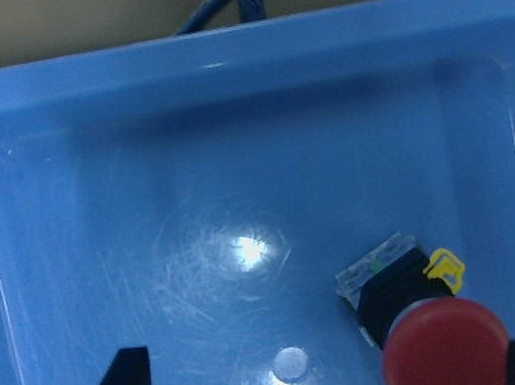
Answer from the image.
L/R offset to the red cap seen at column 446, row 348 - 31 mm right
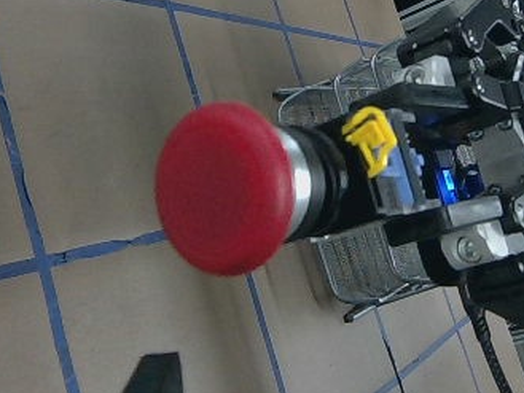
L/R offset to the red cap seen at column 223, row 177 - 47 mm left
